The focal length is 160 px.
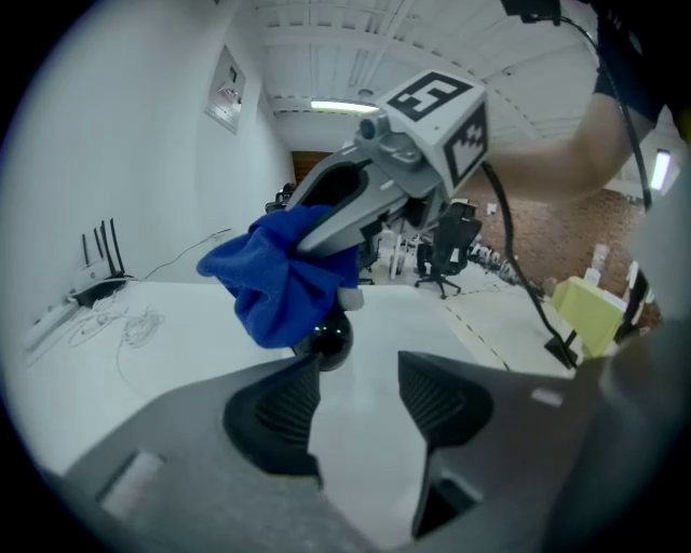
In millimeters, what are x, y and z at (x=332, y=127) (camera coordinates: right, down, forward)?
(-393, -2841, 2517)

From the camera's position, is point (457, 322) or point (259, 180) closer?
point (457, 322)

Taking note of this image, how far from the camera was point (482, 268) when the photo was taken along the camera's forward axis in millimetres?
3153

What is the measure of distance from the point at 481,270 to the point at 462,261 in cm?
198.0

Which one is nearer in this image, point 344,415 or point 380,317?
point 344,415

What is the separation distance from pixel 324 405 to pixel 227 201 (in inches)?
56.45

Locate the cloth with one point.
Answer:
(283, 284)

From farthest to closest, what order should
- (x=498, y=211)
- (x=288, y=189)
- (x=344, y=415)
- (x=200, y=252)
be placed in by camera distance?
(x=498, y=211), (x=288, y=189), (x=200, y=252), (x=344, y=415)

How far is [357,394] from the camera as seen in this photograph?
0.16 m

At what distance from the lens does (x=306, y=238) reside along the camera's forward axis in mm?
130

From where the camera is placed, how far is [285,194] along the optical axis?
63.07 inches

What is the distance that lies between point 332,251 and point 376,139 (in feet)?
0.36

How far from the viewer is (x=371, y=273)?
2.37 metres

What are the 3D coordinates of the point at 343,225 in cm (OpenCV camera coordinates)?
(-0.7, -3.9, 12.6)

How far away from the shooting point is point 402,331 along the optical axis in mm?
273

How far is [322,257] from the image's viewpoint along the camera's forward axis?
0.14 metres

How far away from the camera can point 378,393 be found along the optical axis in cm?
16.5

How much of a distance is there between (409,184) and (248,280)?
14.5 centimetres
